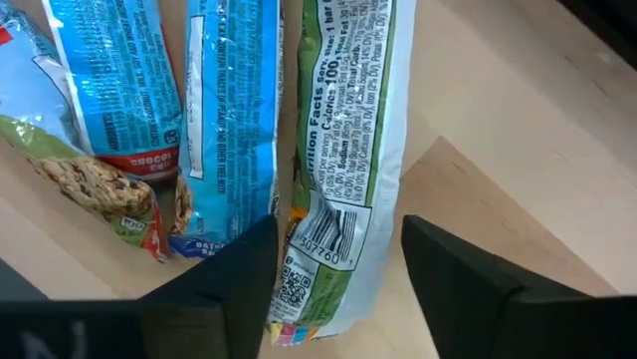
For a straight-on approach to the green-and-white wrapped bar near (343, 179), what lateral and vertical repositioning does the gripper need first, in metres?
left by 0.003 / up by 0.023
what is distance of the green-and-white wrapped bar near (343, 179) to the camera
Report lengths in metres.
0.090
